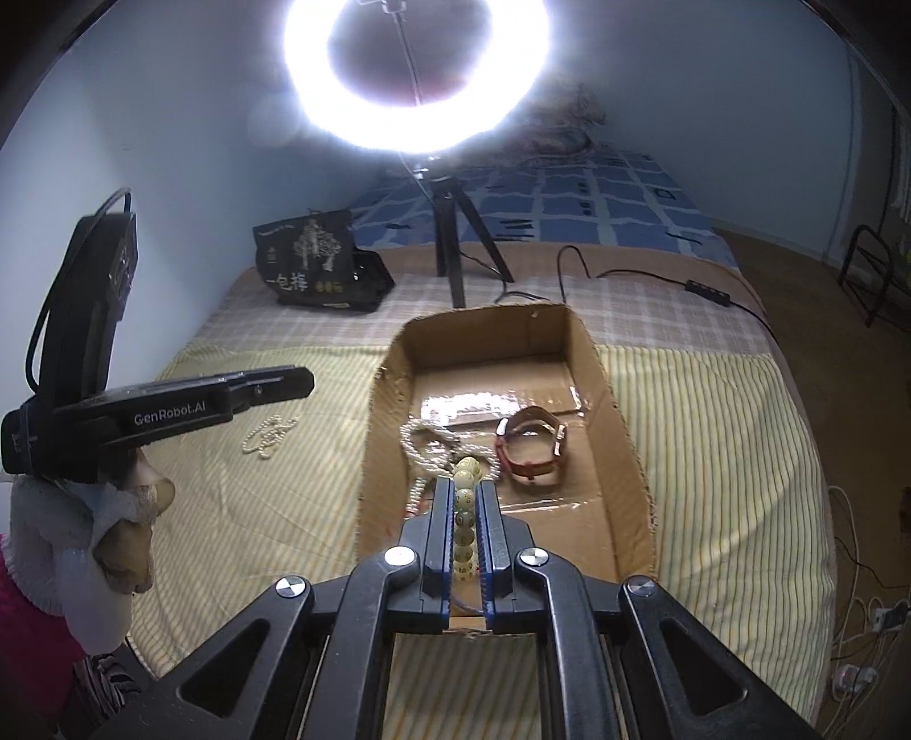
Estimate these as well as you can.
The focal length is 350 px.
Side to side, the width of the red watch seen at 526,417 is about six centimetres.
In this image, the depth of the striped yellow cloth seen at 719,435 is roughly twenty-five centimetres.
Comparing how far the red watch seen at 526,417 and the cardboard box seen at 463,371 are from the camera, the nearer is the red watch.
